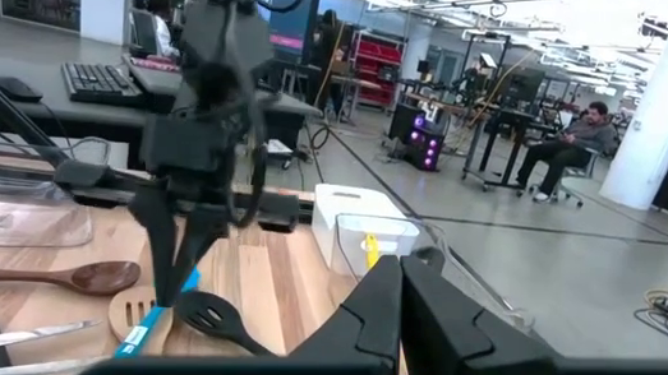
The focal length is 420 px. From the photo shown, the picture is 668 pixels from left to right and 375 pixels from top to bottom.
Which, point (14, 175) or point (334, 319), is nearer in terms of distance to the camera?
point (334, 319)

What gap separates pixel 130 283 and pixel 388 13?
19.630 feet

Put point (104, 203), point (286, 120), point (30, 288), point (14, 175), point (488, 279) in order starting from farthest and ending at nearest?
point (488, 279), point (286, 120), point (14, 175), point (30, 288), point (104, 203)

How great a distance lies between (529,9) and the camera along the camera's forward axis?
562.5 cm

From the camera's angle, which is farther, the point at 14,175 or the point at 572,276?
the point at 572,276

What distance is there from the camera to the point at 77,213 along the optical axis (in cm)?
62.0

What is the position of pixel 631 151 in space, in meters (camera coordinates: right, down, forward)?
(3.904, -0.480, 5.198)

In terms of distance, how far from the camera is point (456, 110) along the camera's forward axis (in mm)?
5033

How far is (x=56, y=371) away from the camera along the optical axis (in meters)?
0.337

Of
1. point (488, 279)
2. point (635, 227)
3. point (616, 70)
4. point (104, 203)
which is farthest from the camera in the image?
point (616, 70)

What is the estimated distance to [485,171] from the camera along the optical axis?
5422mm

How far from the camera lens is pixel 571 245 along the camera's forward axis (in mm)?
3705

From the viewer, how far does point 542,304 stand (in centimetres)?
253.6

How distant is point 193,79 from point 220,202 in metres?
0.095

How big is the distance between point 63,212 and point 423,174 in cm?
465.0

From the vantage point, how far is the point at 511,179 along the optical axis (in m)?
5.306

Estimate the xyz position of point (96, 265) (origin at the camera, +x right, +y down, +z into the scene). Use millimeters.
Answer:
(-280, 93, 505)

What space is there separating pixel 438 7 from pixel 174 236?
621.3cm

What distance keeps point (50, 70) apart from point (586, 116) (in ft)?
16.952

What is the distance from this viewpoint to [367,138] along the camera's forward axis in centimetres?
612.9

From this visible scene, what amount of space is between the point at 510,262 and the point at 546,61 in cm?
384.4

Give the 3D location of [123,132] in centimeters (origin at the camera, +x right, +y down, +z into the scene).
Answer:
(-47.9, -12.6, 98.4)

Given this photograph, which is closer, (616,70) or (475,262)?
(475,262)
